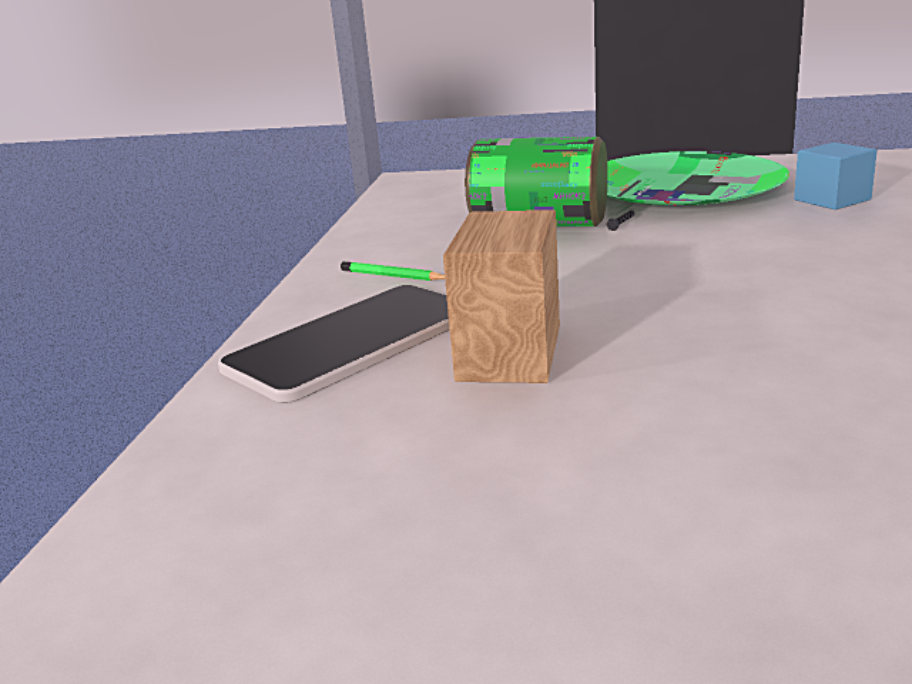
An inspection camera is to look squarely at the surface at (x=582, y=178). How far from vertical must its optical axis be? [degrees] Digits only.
72

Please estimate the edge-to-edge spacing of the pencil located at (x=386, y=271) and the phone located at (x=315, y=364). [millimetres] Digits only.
26

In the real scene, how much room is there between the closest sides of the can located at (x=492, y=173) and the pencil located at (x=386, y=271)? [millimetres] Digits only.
105

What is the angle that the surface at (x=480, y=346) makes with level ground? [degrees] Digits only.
90

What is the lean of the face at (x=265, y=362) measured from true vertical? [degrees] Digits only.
90

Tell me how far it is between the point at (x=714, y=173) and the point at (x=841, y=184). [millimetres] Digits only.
154

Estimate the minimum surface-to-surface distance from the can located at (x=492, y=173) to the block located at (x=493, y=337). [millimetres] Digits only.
181

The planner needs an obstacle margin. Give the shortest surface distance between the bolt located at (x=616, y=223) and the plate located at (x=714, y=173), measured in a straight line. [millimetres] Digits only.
10

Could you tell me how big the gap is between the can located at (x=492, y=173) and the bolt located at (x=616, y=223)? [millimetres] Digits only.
5

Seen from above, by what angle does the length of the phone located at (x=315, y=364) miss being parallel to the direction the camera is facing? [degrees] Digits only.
47

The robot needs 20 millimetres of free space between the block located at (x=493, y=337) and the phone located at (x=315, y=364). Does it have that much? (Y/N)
N

